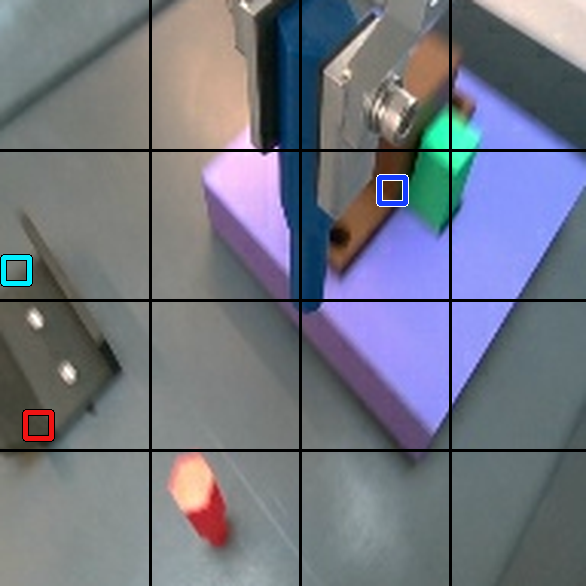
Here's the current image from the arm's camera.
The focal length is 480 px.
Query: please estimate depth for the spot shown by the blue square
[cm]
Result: 35.5 cm
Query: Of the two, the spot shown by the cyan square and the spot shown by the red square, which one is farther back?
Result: the spot shown by the cyan square
